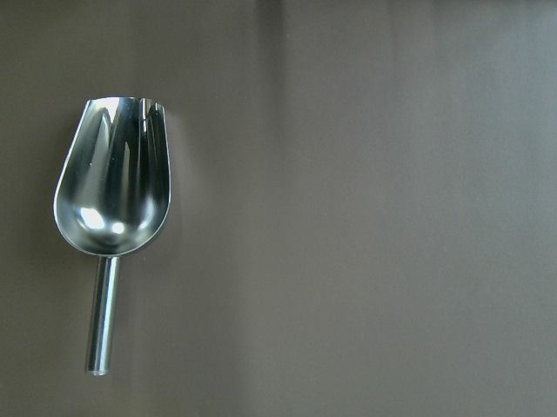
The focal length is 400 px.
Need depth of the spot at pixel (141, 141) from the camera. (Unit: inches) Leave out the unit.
14.1
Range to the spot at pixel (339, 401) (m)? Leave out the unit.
0.371
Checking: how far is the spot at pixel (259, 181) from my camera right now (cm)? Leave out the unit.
37.2
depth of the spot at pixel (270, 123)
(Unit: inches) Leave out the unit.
14.7
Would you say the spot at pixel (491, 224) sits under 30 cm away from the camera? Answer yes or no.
No
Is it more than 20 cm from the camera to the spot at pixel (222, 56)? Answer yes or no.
Yes
